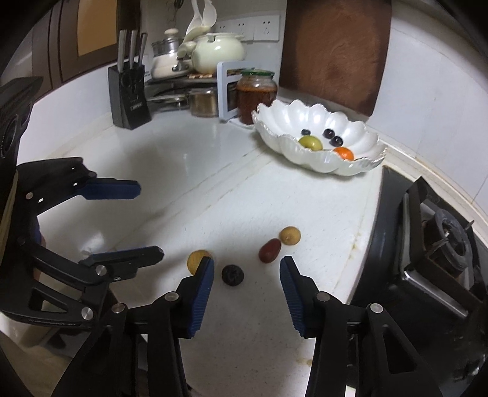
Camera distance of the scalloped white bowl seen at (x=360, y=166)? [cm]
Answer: 25.0 cm
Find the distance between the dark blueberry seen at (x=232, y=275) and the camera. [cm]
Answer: 17.3 cm
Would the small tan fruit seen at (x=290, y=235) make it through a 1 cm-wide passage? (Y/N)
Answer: N
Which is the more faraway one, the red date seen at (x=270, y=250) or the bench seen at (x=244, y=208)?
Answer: the bench
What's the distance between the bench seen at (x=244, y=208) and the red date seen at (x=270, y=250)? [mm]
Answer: 81 mm
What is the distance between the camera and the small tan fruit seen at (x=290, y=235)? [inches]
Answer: 7.9 in
